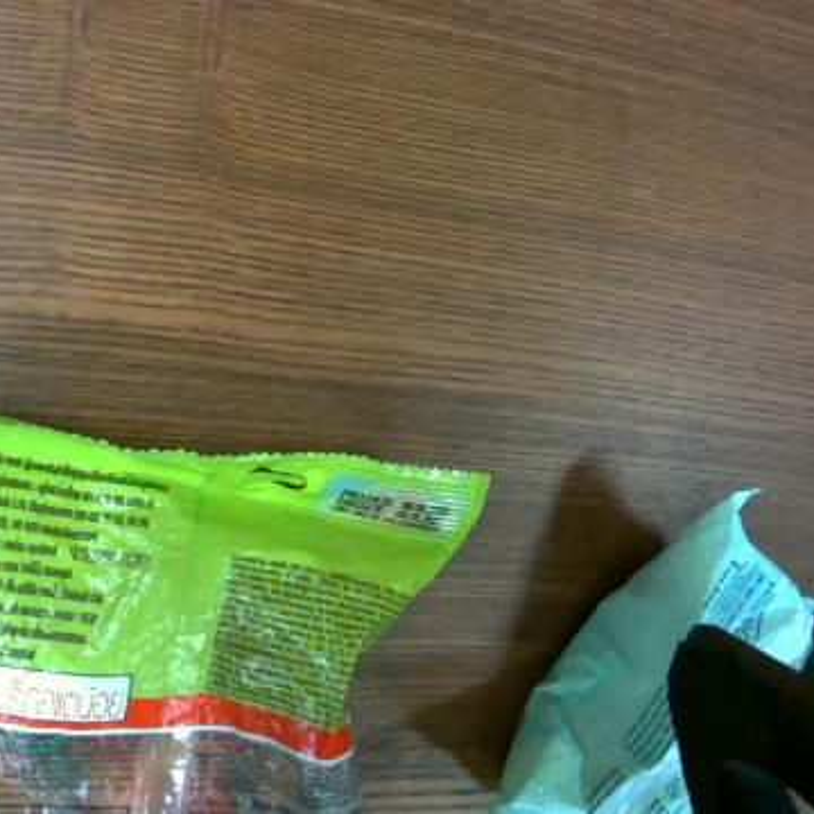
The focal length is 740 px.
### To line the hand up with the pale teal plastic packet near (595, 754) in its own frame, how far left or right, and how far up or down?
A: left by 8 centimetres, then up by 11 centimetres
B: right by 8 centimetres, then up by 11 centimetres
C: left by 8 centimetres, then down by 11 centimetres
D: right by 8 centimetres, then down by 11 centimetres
D

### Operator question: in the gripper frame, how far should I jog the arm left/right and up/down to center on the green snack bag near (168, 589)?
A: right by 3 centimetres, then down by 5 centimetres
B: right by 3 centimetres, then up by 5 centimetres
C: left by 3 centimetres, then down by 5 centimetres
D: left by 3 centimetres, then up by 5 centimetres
C

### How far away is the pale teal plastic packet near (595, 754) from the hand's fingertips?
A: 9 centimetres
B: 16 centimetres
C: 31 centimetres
B

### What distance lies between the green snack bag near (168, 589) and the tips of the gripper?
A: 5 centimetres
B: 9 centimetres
B

